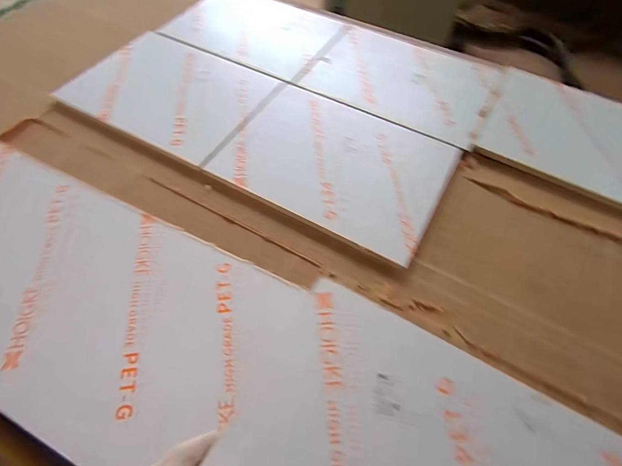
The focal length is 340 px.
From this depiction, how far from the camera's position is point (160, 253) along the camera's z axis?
63.2 centimetres

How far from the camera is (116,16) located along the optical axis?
1322 mm

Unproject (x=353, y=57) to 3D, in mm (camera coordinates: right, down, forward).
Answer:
(118, -485, 952)

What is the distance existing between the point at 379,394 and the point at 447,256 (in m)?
0.326

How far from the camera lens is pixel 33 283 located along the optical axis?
59.1 centimetres

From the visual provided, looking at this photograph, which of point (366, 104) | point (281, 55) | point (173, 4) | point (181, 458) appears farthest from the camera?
point (173, 4)

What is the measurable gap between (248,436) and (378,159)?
58.4cm

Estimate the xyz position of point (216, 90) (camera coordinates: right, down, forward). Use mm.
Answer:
(-254, -382, 922)

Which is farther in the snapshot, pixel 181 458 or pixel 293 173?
pixel 293 173

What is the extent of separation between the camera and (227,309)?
0.582 meters

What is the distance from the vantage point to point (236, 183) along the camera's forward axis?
2.382ft

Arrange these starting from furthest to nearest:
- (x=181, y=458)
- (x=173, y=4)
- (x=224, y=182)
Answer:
(x=173, y=4) > (x=224, y=182) > (x=181, y=458)

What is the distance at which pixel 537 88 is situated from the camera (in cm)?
91.1

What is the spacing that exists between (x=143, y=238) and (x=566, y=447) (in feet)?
2.298

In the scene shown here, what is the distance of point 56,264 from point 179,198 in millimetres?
243

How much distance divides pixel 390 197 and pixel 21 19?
4.400 feet

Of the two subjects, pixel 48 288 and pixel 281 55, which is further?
pixel 281 55

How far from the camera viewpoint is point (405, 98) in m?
0.861

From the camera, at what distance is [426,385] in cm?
47.5

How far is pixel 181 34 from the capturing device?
39.87 inches

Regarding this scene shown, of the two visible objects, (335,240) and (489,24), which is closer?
(335,240)

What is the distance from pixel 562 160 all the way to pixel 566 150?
0.083ft

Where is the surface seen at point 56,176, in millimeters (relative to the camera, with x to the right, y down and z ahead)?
(-524, -116, 708)
